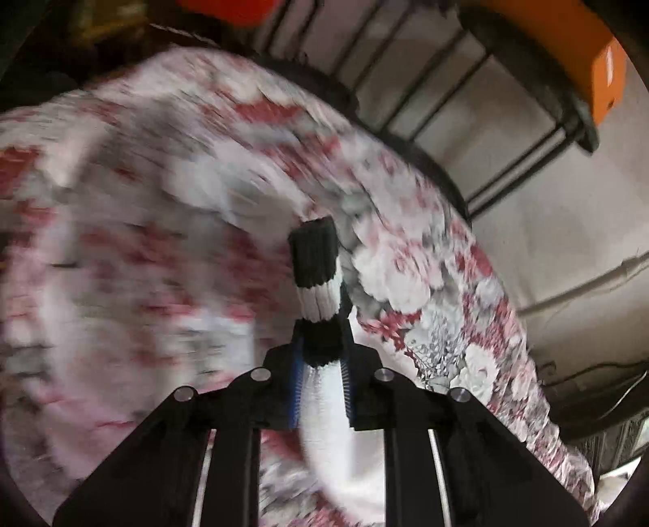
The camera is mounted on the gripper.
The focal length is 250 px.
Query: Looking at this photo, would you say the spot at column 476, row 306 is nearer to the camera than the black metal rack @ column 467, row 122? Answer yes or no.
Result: yes
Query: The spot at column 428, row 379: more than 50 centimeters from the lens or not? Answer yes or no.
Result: no
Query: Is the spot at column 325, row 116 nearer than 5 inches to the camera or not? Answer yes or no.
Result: no
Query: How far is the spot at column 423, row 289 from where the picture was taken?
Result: about 23.4 centimeters
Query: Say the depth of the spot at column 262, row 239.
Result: about 16.6 centimeters
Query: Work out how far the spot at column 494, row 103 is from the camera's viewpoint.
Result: about 45.2 centimeters
